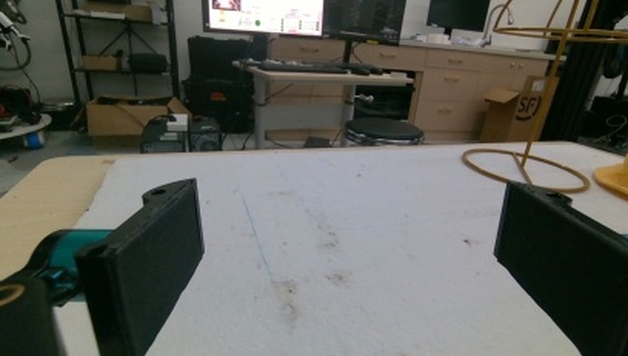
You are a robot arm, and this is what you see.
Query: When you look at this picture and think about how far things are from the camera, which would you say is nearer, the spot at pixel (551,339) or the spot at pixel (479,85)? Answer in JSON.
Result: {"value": "spot at pixel (551,339)"}
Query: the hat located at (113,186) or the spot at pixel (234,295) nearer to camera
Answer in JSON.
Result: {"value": null}
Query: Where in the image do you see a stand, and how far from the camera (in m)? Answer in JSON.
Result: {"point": [521, 161], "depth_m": 0.51}
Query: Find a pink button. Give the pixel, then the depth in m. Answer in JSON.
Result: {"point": null, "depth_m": null}
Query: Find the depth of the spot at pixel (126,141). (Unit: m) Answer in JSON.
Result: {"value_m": 2.30}
